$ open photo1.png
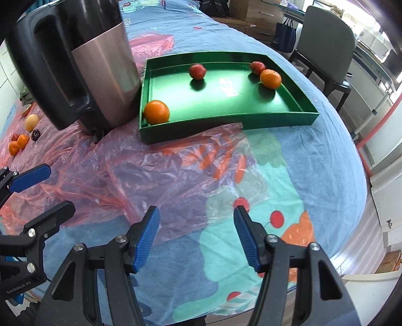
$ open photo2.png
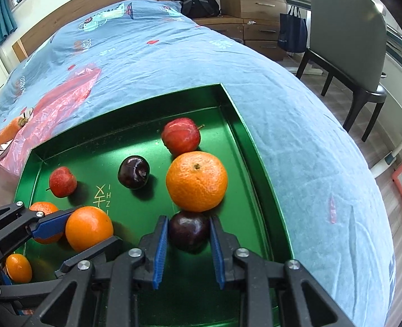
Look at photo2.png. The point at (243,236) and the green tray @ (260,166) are 0.053 m apart.
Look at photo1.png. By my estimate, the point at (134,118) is 0.232 m from the camera.
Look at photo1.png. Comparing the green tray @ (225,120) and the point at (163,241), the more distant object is the green tray @ (225,120).
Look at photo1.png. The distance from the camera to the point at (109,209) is 0.160 m.
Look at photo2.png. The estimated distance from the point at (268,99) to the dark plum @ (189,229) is 0.173 m.
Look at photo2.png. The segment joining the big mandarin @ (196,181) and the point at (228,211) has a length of 0.041 m.
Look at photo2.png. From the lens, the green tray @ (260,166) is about 0.117 m away.
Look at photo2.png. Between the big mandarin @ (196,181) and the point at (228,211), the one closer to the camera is the big mandarin @ (196,181).
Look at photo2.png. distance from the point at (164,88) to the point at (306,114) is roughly 0.193 m
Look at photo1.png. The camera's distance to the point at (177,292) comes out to 0.131 m.
